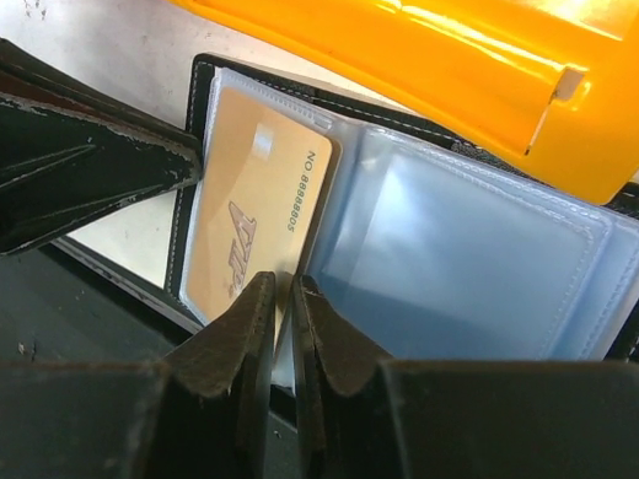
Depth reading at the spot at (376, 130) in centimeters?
13.4
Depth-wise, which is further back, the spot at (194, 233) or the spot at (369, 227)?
spot at (194, 233)
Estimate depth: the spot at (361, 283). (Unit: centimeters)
14.5
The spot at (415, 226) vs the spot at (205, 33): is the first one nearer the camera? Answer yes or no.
Yes.
